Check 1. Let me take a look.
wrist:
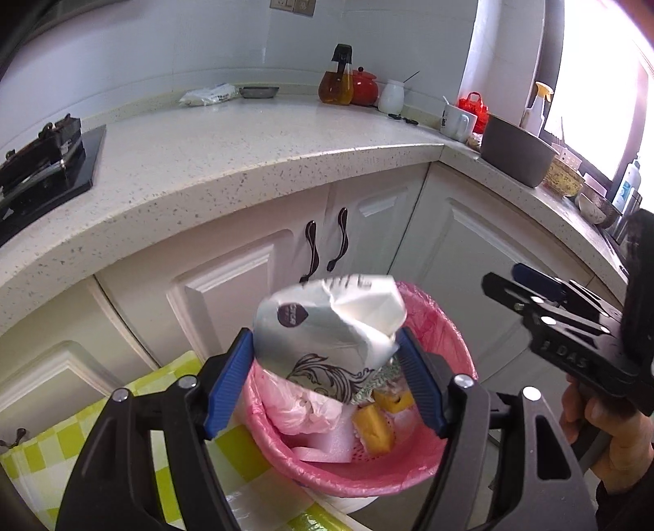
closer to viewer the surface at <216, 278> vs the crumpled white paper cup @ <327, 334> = the crumpled white paper cup @ <327, 334>
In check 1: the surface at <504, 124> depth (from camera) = 13.0 in
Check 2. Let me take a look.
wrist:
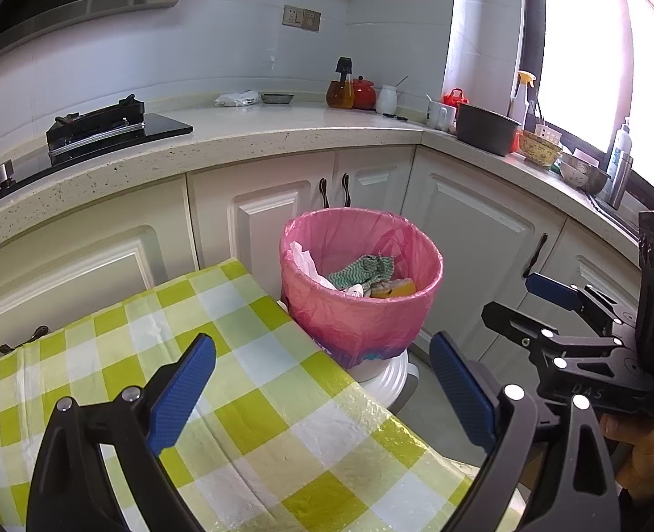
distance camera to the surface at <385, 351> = 14.5 in
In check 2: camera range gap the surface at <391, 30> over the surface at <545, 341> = 24.6 in
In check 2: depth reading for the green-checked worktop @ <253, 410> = 9.8 in
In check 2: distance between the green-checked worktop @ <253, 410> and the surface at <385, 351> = 7.8 in
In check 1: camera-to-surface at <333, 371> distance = 4.1 in
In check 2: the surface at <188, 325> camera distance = 12.6 in
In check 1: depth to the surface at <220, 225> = 9.1 in
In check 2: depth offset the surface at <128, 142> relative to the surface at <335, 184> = -11.1 in
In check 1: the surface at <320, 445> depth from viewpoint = 9.5 in
